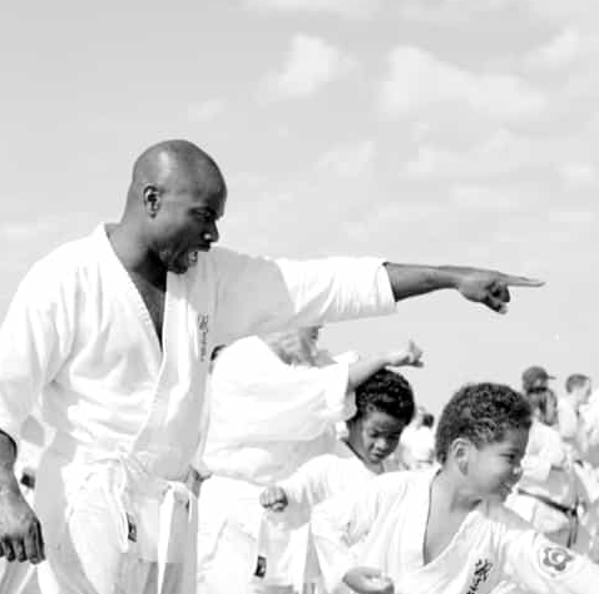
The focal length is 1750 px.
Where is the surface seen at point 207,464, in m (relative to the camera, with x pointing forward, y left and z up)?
(7.87, 0.41, -0.75)

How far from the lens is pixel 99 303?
5.06 meters

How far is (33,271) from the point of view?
16.6 ft

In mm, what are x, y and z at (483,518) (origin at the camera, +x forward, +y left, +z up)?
(5501, -577, -694)

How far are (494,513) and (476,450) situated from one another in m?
0.25

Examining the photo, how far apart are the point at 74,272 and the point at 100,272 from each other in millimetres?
82

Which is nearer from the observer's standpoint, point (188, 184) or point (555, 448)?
point (188, 184)

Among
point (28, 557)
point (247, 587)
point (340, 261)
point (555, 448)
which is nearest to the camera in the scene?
point (28, 557)

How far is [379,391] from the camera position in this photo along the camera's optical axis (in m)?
7.19

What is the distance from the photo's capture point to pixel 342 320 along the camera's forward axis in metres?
5.51

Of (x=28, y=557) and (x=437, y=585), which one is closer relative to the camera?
(x=28, y=557)

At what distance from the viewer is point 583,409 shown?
63.5 feet

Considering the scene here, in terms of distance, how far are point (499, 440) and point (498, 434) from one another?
20 millimetres

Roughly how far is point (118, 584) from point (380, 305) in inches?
46.8

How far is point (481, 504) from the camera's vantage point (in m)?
5.53

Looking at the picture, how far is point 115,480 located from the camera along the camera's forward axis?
509cm

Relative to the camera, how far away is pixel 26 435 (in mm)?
5317

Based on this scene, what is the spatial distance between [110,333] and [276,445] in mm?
2662

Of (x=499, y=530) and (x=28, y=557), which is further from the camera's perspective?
(x=499, y=530)

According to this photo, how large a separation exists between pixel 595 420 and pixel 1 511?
1510 cm

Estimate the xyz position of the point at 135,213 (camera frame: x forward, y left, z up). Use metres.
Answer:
(5.17, 0.48, 0.25)

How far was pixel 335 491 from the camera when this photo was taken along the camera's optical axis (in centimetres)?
694

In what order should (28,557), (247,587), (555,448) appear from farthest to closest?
(555,448) → (247,587) → (28,557)
